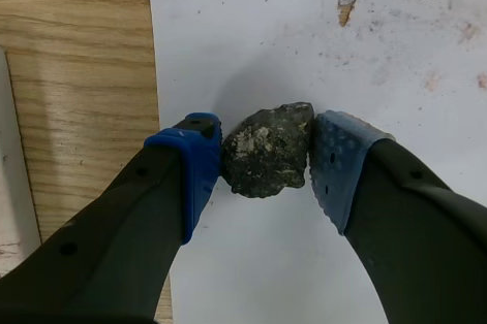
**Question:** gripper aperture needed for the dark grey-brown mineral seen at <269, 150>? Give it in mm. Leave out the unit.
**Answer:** 27

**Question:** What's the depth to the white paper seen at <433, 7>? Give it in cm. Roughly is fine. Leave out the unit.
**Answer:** 10

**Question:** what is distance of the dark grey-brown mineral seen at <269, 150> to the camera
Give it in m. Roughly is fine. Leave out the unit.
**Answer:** 0.12

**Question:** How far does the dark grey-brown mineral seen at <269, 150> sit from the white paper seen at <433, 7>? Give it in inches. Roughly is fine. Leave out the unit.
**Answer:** 2

